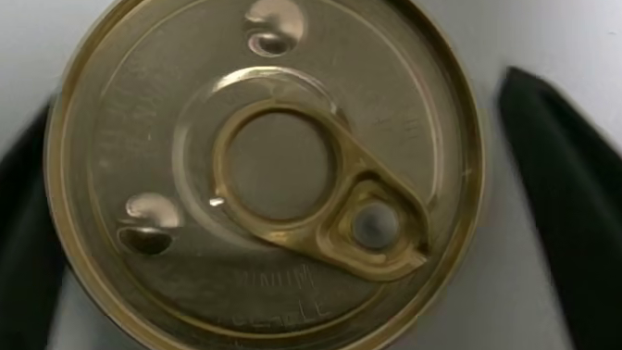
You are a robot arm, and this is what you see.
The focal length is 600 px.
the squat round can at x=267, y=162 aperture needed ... 2.7 inches
